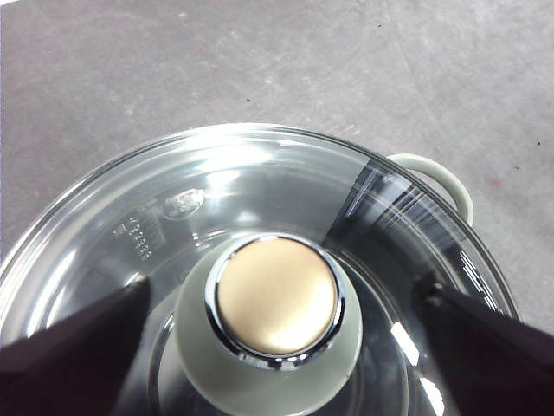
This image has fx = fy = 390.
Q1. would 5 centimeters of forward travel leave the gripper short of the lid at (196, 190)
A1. yes

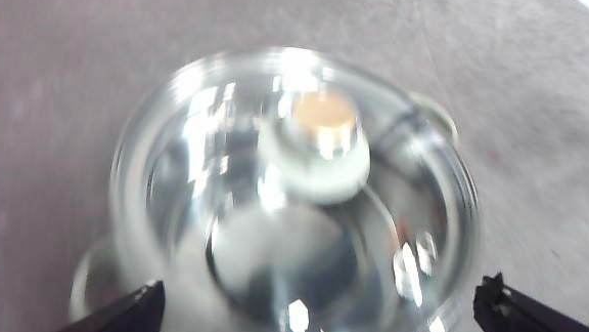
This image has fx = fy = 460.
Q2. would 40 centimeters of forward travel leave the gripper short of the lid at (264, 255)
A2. no

